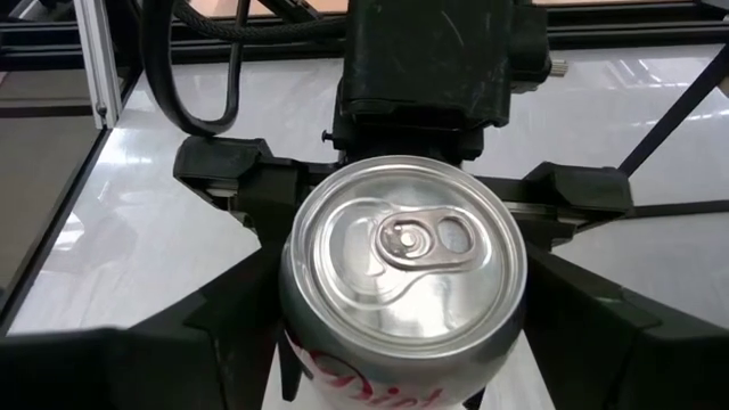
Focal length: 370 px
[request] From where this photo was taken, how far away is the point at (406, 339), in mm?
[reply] 77
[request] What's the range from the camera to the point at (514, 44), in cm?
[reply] 10.7
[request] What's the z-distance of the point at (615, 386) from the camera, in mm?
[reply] 66
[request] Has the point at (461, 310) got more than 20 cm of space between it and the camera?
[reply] no
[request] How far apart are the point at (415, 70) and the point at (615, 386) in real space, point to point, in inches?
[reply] 3.5
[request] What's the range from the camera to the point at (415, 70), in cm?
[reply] 10.9
